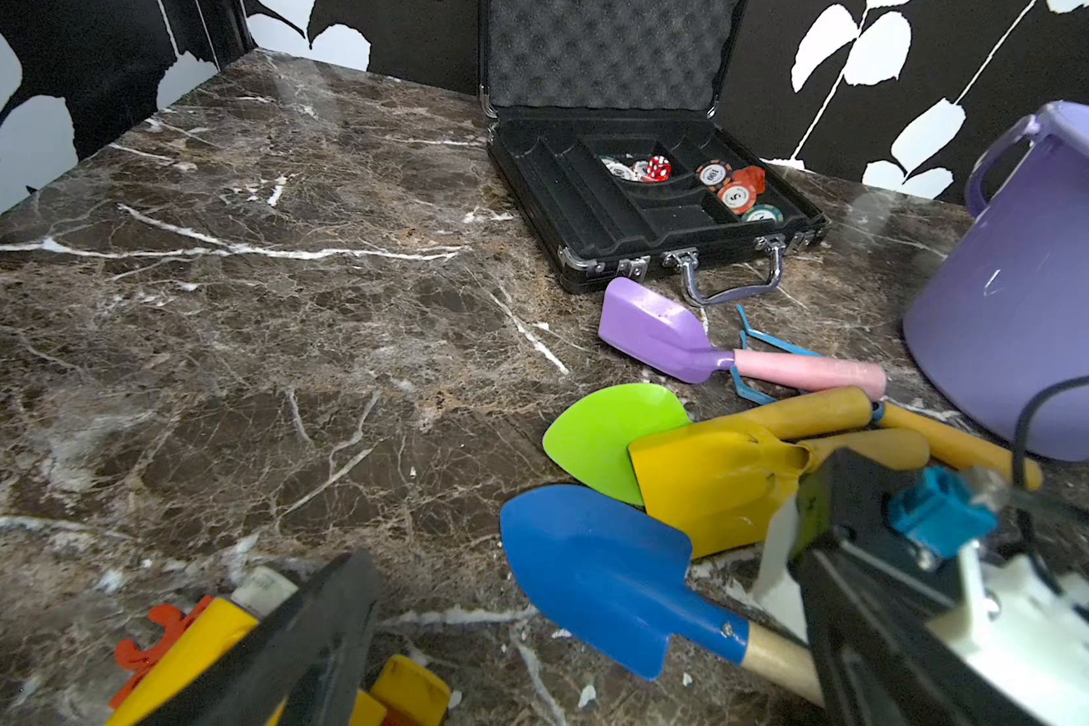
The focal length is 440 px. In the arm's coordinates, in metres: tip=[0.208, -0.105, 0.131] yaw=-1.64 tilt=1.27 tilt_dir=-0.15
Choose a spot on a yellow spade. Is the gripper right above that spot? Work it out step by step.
Yellow spade: pixel (716, 471)
Where the gripper would land: (517, 676)
Offset right in the picture: about 0.096 m
Offset up in the picture: about 0.083 m
Picture right, in the arm's axes = (cos(yaw), sin(yaw)) = (cos(-1.64), sin(-1.64)) = (-0.069, -0.998)
Picture up, in the arm's axes = (-sin(yaw), cos(yaw)) = (0.998, -0.069)
Move = offset right * picture right + offset up * picture up = 0.096 * (-0.069, -0.998) + 0.083 * (0.998, -0.069) = (0.076, -0.102) m
Target = tip + move = (0.208, -0.105) + (0.076, -0.102) = (0.284, -0.207) m
Distance to move = sqrt(0.076^2 + (-0.102)^2) = 0.127 m
Lined up (within 0.02 m)? 0.127 >= 0.02, so no
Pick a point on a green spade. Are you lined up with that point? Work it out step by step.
Green spade: pixel (620, 413)
Where the gripper would land: (517, 676)
Offset right in the picture: about 0.048 m
Offset up in the picture: about 0.119 m
Picture right, in the arm's axes = (cos(yaw), sin(yaw)) = (cos(-1.64), sin(-1.64)) = (-0.069, -0.998)
Picture up, in the arm's axes = (-sin(yaw), cos(yaw)) = (0.998, -0.069)
Move = offset right * picture right + offset up * picture up = 0.048 * (-0.069, -0.998) + 0.119 * (0.998, -0.069) = (0.115, -0.056) m
Target = tip + move = (0.208, -0.105) + (0.115, -0.056) = (0.323, -0.161) m
Distance to move = sqrt(0.115^2 + (-0.056)^2) = 0.128 m
Lined up (within 0.02 m)? 0.128 >= 0.02, so no
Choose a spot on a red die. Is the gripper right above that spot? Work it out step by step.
Red die: pixel (659, 166)
Where the gripper would land: (517, 676)
Offset right in the picture: about 0.101 m
Offset up in the picture: about 0.394 m
Picture right, in the arm's axes = (cos(yaw), sin(yaw)) = (cos(-1.64), sin(-1.64)) = (-0.069, -0.998)
Picture up, in the arm's axes = (-sin(yaw), cos(yaw)) = (0.998, -0.069)
Move = offset right * picture right + offset up * picture up = 0.101 * (-0.069, -0.998) + 0.394 * (0.998, -0.069) = (0.386, -0.128) m
Target = tip + move = (0.208, -0.105) + (0.386, -0.128) = (0.594, -0.233) m
Distance to move = sqrt(0.386^2 + (-0.128)^2) = 0.407 m
Lined up (within 0.02 m)? 0.407 >= 0.02, so no
